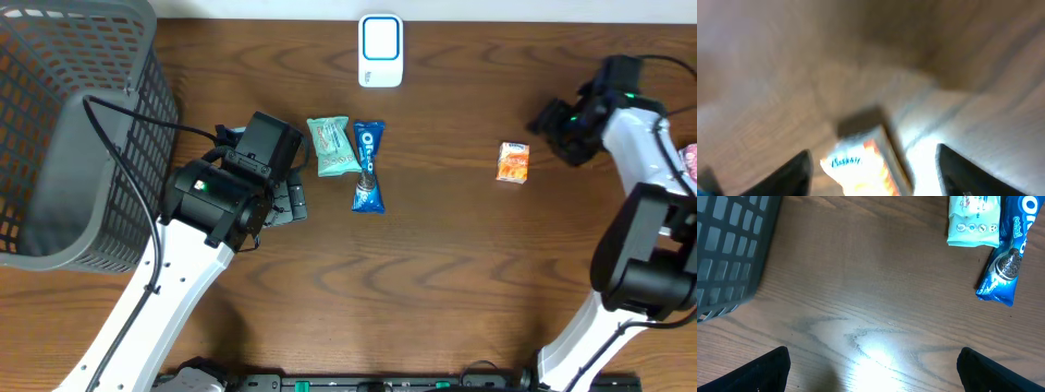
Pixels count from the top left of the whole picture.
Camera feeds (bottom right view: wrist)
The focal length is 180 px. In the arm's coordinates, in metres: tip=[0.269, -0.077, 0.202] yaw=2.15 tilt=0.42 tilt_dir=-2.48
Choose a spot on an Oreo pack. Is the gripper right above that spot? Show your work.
Oreo pack: pixel (1004, 267)
Going straight down, the gripper lands at: (876, 309)
Error right in the picture ≈ 0.189 m
Error up in the picture ≈ 0.069 m
Picture right, in the arm's axes = (cos(yaw), sin(yaw)) = (cos(2.15), sin(2.15)) = (-0.547, 0.837)
Picture up, in the arm's axes = (-sin(yaw), cos(yaw)) = (-0.837, -0.547)
Move = error right * picture right + error up * picture up = 0.189 * (-0.547, 0.837) + 0.069 * (-0.837, -0.547) = (-0.161, 0.120) m
Target = tip + move = (0.269, -0.077) + (-0.161, 0.120) = (0.108, 0.043) m
Length of the move = sqrt((-0.161)^2 + 0.120^2) = 0.201 m
Lined up (within 0.02 m)? 0.201 >= 0.02, so no
